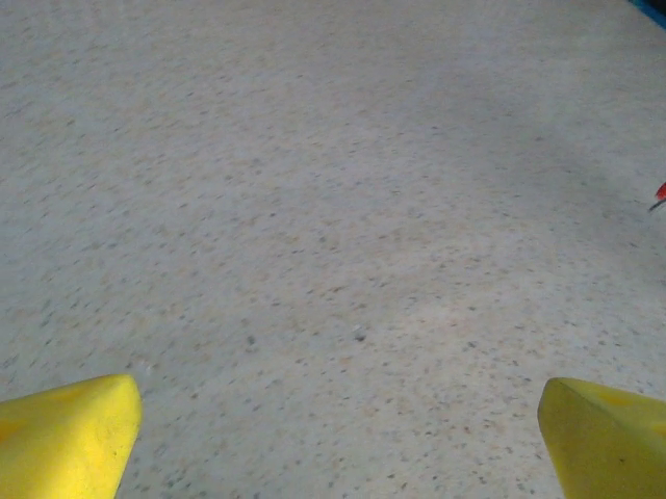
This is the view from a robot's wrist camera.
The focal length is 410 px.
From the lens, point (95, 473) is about 7.9 centimetres away.
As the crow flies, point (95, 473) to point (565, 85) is 54.5 centimetres.
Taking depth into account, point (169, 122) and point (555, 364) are 32.6 centimetres apart.
